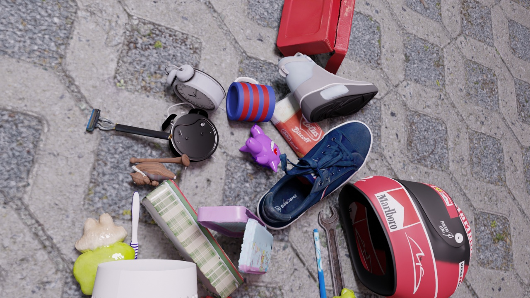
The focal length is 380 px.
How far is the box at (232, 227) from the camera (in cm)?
60.7
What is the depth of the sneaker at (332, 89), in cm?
84.3
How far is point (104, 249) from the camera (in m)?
0.578
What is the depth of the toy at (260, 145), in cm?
75.5
